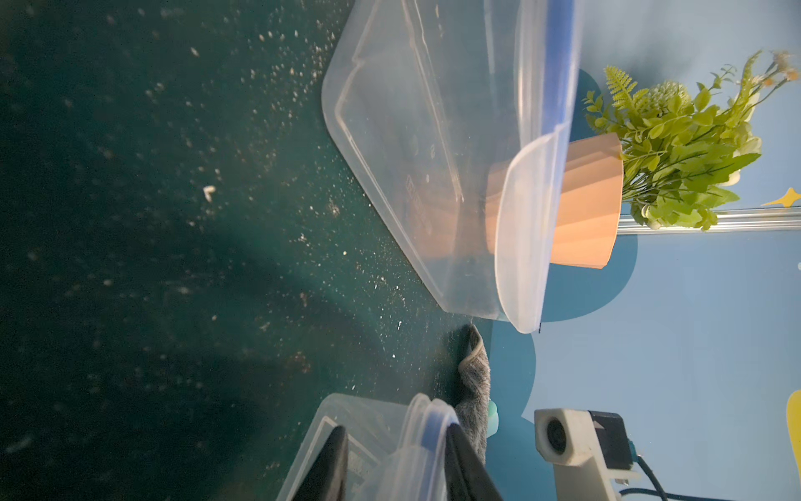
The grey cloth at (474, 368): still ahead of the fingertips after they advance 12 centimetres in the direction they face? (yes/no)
yes

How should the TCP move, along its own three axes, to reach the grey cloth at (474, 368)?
The hand-frame displacement from the fingertips to the grey cloth at (474, 368) is 9.4 centimetres right, 15.9 centimetres down and 18.9 centimetres forward.

